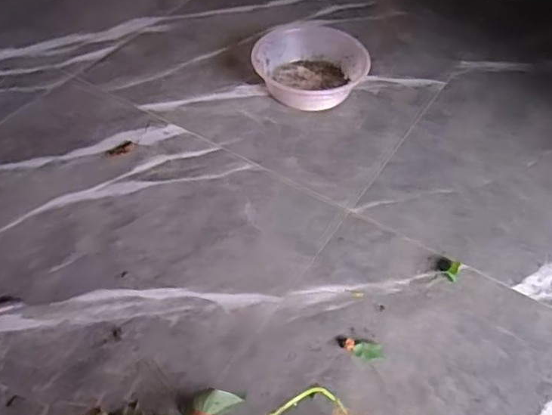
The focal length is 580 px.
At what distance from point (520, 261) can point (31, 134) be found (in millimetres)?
969

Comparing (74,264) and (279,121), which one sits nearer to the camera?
(74,264)

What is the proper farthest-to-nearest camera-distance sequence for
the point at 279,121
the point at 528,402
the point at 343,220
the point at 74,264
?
1. the point at 279,121
2. the point at 343,220
3. the point at 74,264
4. the point at 528,402

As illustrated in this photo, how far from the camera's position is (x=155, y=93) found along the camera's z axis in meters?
1.279

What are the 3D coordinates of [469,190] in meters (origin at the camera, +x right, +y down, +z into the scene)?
(0.387, -0.033, 1.152)

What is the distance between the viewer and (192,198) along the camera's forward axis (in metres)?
1.113

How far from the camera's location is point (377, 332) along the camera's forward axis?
95.0cm

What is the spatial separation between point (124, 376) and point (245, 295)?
0.764 ft

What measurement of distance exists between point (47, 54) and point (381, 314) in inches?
36.44

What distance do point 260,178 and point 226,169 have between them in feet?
0.238

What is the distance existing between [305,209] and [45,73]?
64.7 centimetres

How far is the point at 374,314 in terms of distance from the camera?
38.18 inches

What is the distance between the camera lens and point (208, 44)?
1.394 meters

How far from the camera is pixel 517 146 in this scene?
4.139 ft

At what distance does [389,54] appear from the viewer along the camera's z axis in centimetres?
145.7

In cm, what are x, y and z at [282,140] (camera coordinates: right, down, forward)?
(1.3, -14.4, 123.1)

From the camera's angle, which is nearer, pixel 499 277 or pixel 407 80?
pixel 499 277

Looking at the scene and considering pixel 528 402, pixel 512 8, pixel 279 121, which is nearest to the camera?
pixel 528 402

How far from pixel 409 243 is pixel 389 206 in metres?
0.090

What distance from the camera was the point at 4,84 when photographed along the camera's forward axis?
1.207 meters

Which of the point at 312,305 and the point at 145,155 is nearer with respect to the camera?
the point at 312,305

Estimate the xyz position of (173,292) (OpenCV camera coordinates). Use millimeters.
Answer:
(-175, 145, 983)

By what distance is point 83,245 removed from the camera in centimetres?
102.6
